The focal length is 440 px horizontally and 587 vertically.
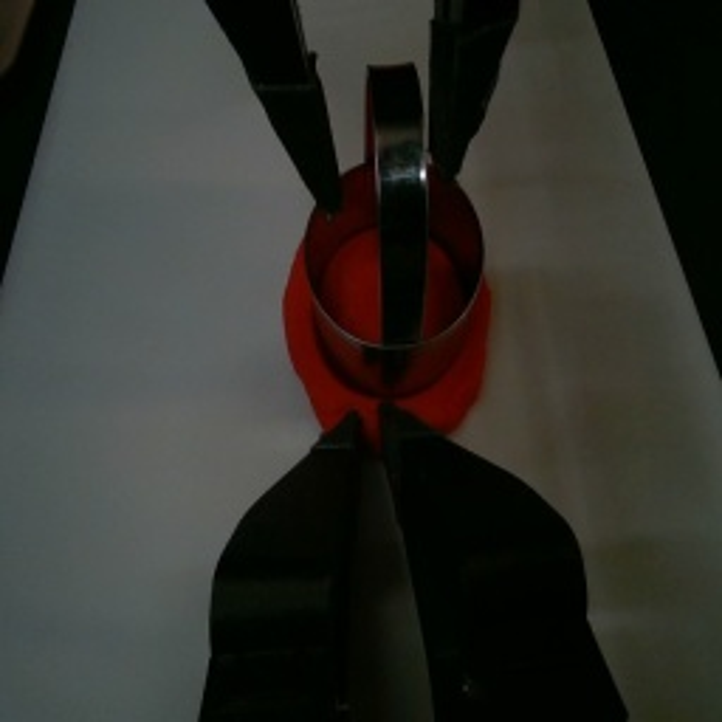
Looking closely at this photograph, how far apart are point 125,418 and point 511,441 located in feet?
0.433

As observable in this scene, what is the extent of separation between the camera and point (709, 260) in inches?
6.21

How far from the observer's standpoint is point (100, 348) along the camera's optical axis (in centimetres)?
16.1

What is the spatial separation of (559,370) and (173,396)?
0.442ft

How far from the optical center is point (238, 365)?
15.7 centimetres

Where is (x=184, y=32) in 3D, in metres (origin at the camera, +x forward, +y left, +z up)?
(0.212, 0.086, 0.120)

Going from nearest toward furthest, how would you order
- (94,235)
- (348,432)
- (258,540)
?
(258,540), (348,432), (94,235)

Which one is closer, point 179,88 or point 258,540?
point 258,540

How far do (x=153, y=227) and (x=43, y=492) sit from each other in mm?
83

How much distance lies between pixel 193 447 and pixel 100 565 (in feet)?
0.127

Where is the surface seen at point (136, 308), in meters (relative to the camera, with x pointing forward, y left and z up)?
(0.165, 0.084, 0.015)

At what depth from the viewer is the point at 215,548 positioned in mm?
138

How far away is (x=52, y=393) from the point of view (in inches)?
6.14

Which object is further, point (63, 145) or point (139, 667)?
point (63, 145)

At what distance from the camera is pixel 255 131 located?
0.190 m

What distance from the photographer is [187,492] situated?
0.144 meters

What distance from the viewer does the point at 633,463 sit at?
0.142 m

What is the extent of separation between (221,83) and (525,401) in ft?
0.551

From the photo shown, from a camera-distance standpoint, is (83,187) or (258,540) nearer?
(258,540)

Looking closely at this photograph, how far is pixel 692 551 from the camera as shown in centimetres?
13.4

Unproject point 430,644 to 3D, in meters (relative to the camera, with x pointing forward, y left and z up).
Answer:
(0.103, -0.016, -0.050)

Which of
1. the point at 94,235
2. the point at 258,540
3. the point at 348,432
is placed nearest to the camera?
the point at 258,540

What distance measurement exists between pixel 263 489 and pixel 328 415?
0.030 m
